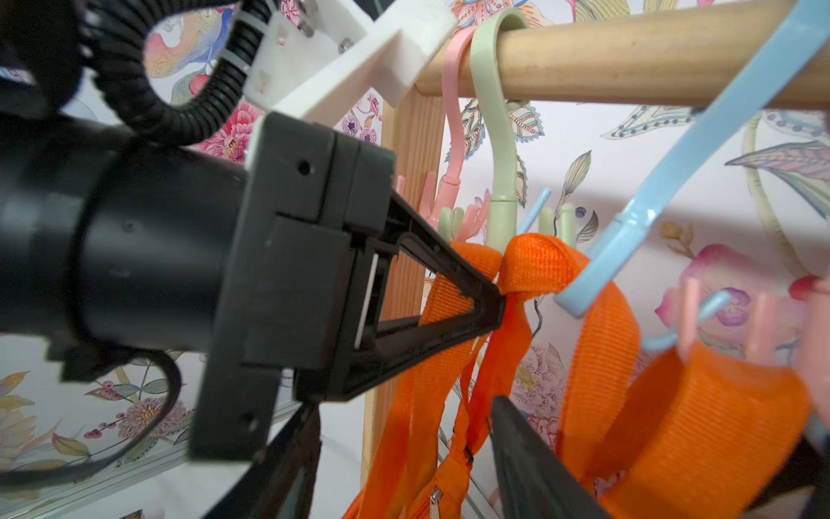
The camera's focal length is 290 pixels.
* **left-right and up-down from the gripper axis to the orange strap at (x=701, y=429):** 9.4 cm right and 0.2 cm down
